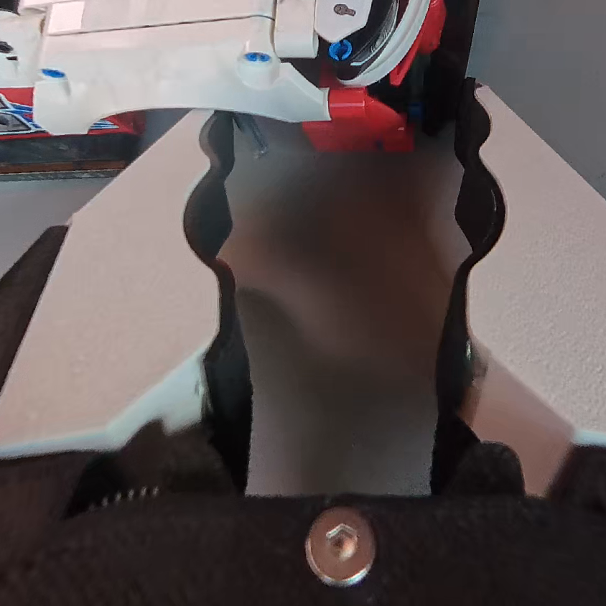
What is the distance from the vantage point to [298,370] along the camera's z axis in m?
0.152

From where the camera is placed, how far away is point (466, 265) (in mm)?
91

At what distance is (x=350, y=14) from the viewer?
0.105 metres

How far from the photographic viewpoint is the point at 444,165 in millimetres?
144

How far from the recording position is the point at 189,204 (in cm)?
9.6

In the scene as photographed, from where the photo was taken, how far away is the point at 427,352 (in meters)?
0.144

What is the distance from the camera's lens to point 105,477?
0.071m
